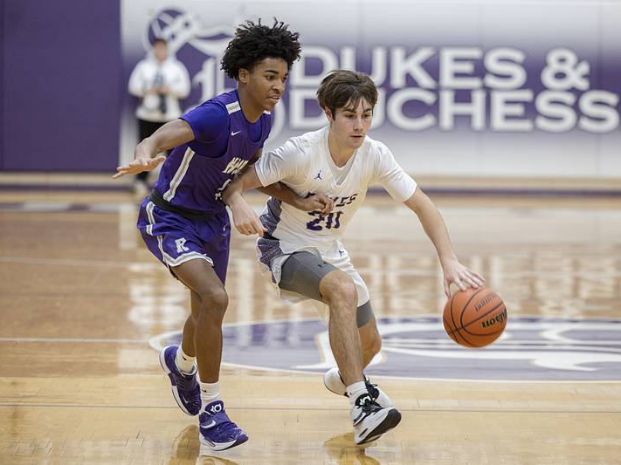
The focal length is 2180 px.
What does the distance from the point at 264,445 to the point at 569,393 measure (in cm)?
243

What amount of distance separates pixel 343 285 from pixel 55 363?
319 cm

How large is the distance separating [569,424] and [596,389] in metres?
1.41

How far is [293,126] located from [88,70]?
3.26 metres

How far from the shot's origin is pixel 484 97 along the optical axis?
110 feet

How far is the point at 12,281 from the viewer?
18.1 meters

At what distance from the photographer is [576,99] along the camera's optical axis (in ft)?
111

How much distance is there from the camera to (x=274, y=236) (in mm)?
10431

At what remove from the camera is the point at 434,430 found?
9.75 m

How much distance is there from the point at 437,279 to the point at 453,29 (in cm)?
1494

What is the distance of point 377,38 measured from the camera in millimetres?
33621

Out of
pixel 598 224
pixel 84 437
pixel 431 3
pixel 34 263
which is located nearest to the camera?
pixel 84 437

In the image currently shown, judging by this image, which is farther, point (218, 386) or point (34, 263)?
point (34, 263)

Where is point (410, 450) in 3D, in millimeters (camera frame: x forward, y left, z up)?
(9151, -419, -918)

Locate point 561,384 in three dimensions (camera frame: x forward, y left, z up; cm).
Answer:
(1156, -133, -81)

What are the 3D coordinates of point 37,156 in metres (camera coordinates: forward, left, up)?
(33.48, 4.20, 1.17)

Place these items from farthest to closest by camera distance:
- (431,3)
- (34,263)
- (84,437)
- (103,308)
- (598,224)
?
(431,3), (598,224), (34,263), (103,308), (84,437)

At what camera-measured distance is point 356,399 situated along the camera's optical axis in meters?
9.14

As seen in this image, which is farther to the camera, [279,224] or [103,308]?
[103,308]

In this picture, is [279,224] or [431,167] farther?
[431,167]

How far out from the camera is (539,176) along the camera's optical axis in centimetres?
3410

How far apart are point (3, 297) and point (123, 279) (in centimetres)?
187

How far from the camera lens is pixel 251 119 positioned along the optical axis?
9731 millimetres
